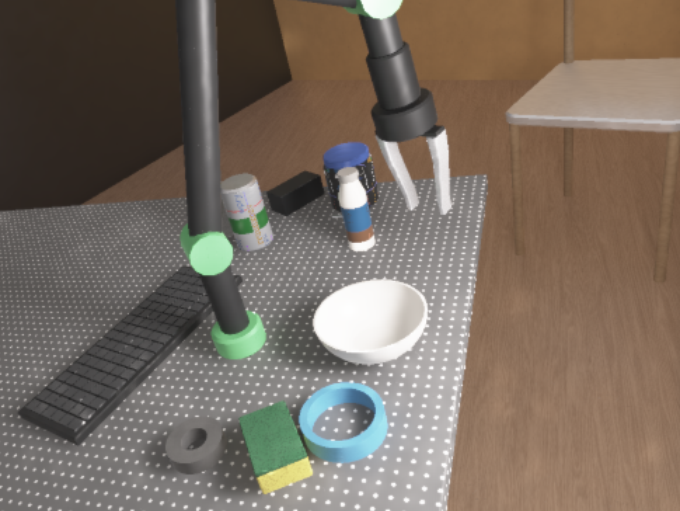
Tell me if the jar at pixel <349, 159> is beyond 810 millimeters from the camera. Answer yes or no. yes
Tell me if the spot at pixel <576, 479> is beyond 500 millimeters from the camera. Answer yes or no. yes
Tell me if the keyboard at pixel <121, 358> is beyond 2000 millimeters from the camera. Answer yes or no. no
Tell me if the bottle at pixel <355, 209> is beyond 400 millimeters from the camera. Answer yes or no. yes
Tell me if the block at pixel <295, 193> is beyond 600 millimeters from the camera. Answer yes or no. yes
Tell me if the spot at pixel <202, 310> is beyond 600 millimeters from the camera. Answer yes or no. yes
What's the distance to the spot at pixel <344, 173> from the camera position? The depth of the spot at pixel <344, 173> is 923 millimeters.
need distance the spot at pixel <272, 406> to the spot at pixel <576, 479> Taking depth into account, the spot at pixel <272, 406> and the spot at pixel <576, 479> are 855 millimeters apart.
